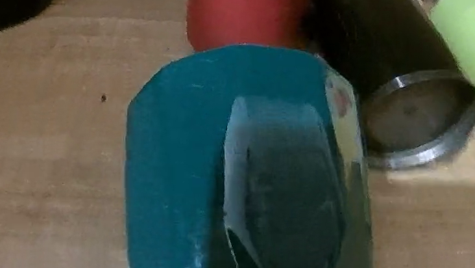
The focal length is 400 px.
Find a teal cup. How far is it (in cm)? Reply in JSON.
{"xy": [250, 227], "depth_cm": 7.9}
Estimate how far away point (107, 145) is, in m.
0.158
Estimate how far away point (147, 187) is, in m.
0.088
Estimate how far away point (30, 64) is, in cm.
17.6
